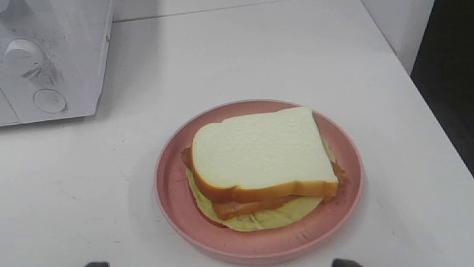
Tell me how wide the sandwich is. A rough figure will do. Tell me briefly. -> Just about 14 cm.
Tell me how wide the round button at <50, 100> is. A rough figure will do. Tell me briefly. -> Just about 4 cm.
Calculate the distance from the sandwich at <262, 169> to the round button at <50, 100>. A rough figure will do. Tell me briefly. -> 27 cm
Between the round button at <50, 100> and the plate, which is at greater depth? Answer in a sentence. -> The more distant is the round button.
